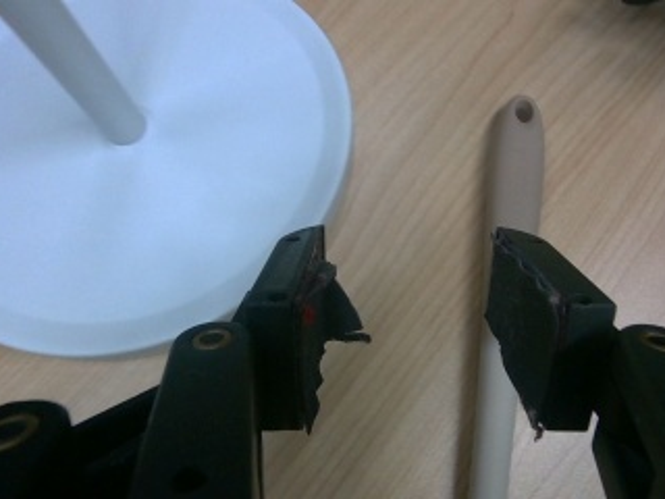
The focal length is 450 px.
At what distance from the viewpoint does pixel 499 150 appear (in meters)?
0.194

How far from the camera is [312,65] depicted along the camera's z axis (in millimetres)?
221

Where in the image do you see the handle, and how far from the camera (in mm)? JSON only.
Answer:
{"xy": [512, 208], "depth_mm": 182}

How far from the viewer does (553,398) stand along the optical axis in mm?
76

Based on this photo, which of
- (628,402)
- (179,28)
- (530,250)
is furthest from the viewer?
(179,28)

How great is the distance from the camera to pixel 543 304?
0.250ft

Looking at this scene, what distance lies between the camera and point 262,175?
0.672 ft

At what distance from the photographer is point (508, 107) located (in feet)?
0.669

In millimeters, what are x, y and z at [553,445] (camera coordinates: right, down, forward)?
(85, 76, 167)

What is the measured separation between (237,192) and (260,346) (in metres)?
0.135

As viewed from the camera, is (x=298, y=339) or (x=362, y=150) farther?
(x=362, y=150)

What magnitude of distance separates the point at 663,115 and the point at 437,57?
11.6 cm

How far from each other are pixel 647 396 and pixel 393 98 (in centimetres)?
19.3

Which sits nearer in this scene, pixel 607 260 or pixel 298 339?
pixel 298 339

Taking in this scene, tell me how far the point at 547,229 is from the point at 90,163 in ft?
0.686

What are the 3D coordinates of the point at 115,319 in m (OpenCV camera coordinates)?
(-0.087, 0.028, 0.188)

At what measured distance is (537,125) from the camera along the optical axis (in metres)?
0.197

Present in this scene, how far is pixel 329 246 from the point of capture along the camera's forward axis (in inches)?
7.94
